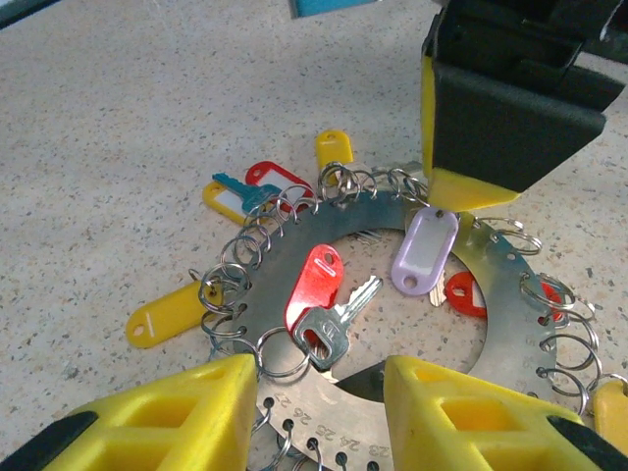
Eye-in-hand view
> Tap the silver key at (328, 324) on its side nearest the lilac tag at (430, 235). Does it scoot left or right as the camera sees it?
Left.
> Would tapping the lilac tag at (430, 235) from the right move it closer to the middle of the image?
Yes.
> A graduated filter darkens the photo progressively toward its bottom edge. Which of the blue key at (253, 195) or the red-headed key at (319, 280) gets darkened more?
The red-headed key.
